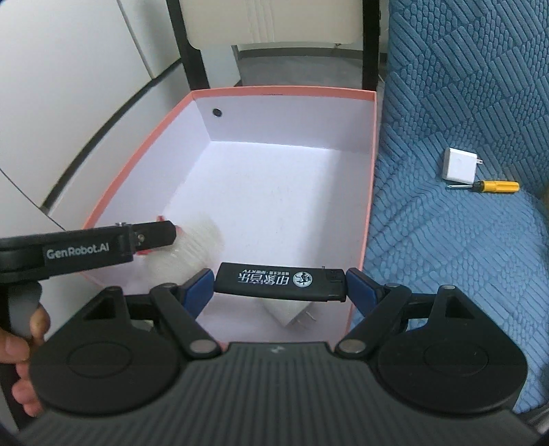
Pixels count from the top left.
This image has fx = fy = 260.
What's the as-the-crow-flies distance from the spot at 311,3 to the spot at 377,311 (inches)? Best guess: 14.8 inches.
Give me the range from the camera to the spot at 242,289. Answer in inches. 5.1 inches from the camera.
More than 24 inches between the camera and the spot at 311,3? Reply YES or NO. NO
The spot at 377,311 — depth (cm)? Somewhere near 7.3 centimetres.
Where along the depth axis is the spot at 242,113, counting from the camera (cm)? That's 39.7 centimetres.
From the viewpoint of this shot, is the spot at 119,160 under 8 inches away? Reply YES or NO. NO
